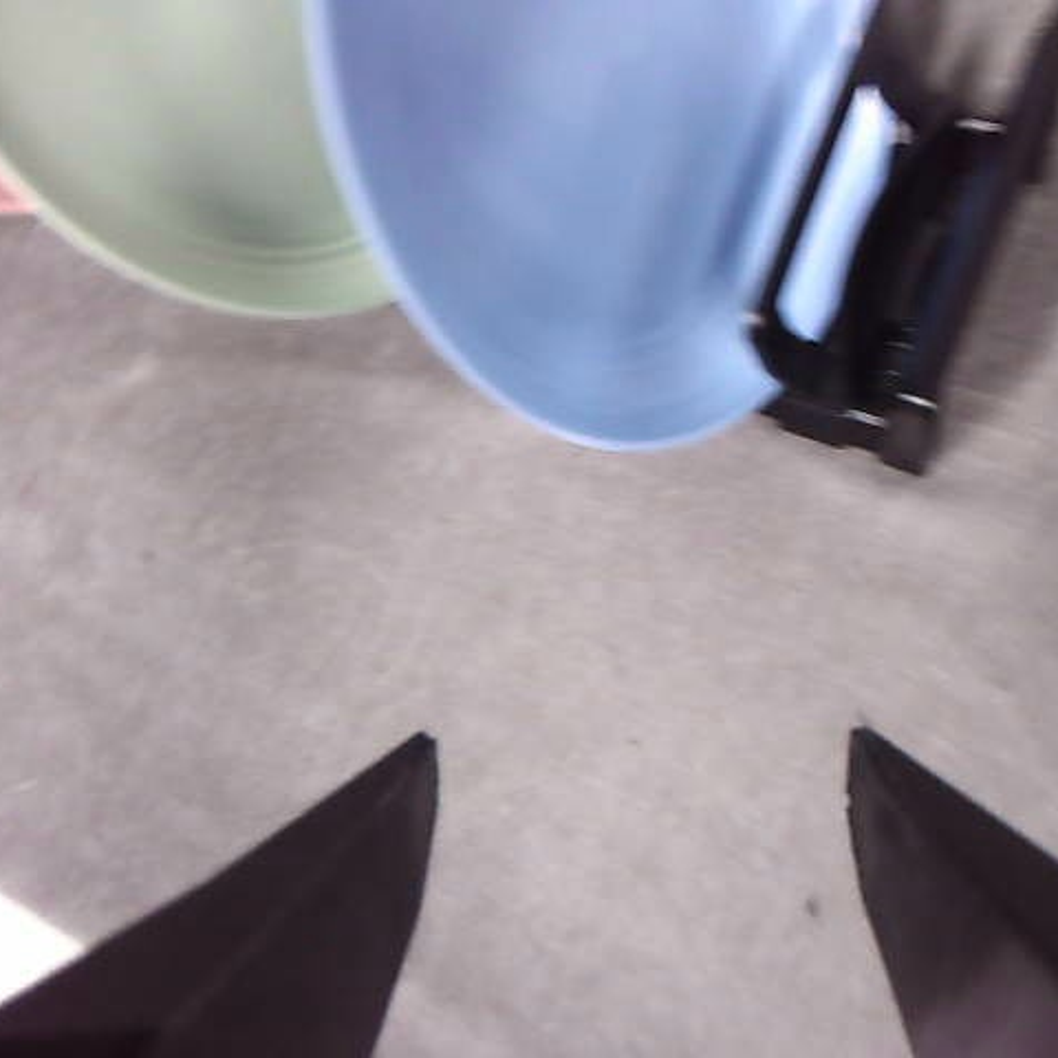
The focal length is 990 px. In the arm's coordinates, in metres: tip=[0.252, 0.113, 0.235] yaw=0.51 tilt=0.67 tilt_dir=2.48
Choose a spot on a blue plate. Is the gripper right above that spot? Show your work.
Blue plate: pixel (576, 201)
Spot straight below the gripper: (824, 766)
Error right in the picture ≈ -0.055 m
Error up in the picture ≈ 0.154 m
Picture right, in the arm's axes = (cos(yaw), sin(yaw)) = (cos(0.51), sin(0.51)) = (0.873, 0.488)
Picture up, in the arm's axes = (-sin(yaw), cos(yaw)) = (-0.488, 0.873)
Move = error right * picture right + error up * picture up = -0.055 * (0.873, 0.488) + 0.154 * (-0.488, 0.873) = (-0.123, 0.108) m
Goal = tip + move = (0.252, 0.113) + (-0.123, 0.108) = (0.129, 0.221) m
Distance to move = sqrt((-0.123)^2 + 0.108^2) = 0.164 m
Lined up (within 0.02 m)? 0.164 >= 0.02, so no
